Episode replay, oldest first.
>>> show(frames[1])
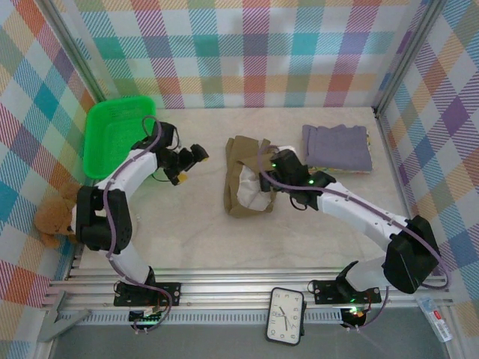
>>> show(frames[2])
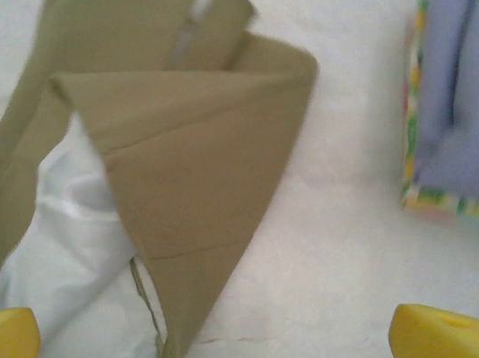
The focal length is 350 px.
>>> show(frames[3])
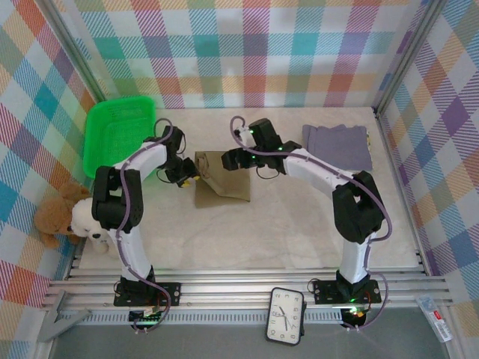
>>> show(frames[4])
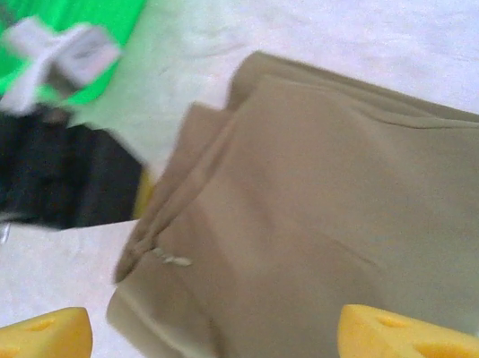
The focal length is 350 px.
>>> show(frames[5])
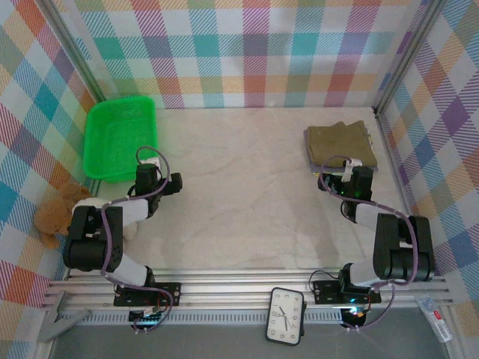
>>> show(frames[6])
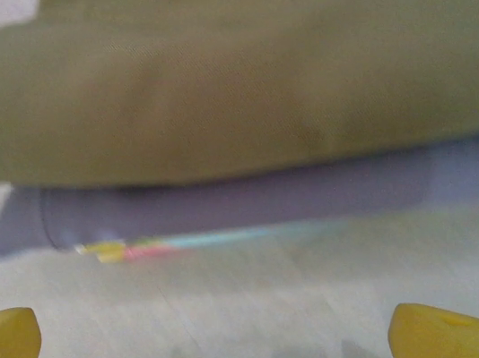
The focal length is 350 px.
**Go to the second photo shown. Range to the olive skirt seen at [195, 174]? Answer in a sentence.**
The olive skirt seen at [195, 174] has a depth from the camera of 22.6 cm.

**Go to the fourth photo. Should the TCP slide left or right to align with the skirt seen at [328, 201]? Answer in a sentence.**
To center on the skirt seen at [328, 201], the arm must translate right.

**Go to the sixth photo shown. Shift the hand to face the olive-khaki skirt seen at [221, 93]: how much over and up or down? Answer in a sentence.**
The planar move that aligns the end effector with the olive-khaki skirt seen at [221, 93] is 0.2 cm to the right and 5.5 cm up.

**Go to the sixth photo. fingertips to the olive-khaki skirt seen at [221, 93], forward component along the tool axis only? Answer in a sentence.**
The gripper's remaining advance to be level with the olive-khaki skirt seen at [221, 93] is 2.6 cm.

